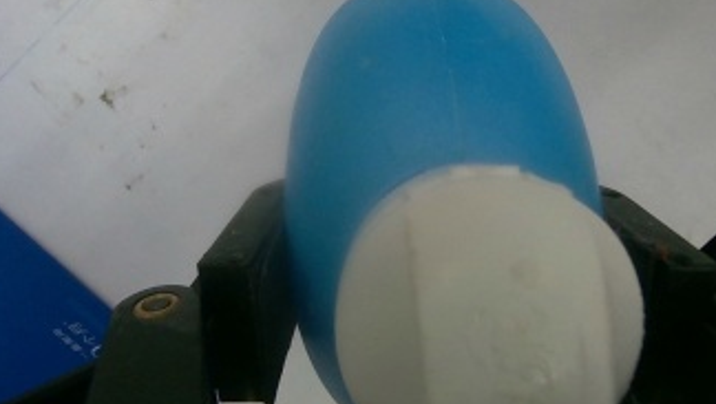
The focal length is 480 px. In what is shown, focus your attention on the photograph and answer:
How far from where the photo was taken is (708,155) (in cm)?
23.1

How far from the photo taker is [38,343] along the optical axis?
201mm

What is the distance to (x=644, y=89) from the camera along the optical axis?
0.743 feet

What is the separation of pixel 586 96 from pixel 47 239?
274 mm

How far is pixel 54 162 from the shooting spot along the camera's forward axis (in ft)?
0.781

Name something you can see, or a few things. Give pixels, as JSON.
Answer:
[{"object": "white cap", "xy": [487, 301]}]

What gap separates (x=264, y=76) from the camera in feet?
0.756

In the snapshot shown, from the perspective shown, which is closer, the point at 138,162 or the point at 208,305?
the point at 208,305

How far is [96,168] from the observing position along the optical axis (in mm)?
238

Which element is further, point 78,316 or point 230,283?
point 78,316

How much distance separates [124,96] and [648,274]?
23.2 centimetres

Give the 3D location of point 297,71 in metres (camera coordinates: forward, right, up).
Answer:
(0.230, -0.029, 0.063)

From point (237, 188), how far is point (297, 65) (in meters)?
0.067

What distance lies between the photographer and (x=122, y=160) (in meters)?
0.237

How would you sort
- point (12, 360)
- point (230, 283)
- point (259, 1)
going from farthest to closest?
point (259, 1) → point (12, 360) → point (230, 283)

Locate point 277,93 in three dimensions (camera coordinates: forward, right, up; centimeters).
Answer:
(23.2, -3.9, 5.2)

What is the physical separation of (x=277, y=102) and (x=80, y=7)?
0.100 metres

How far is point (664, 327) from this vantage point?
0.236ft
